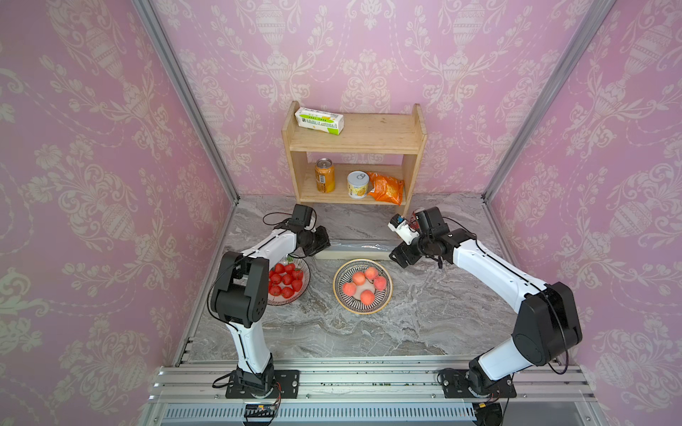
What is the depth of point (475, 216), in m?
1.16
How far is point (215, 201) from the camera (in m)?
1.11
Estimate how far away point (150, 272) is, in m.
0.75
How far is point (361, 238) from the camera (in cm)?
108.7
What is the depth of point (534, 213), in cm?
97.3
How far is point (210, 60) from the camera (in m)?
0.82
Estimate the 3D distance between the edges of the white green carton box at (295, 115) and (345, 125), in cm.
15.5
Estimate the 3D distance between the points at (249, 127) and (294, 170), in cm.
32.7
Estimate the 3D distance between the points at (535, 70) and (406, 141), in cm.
48.7
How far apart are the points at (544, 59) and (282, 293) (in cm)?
111.5
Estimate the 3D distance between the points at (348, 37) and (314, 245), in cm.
63.2
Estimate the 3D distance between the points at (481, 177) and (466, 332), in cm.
69.2
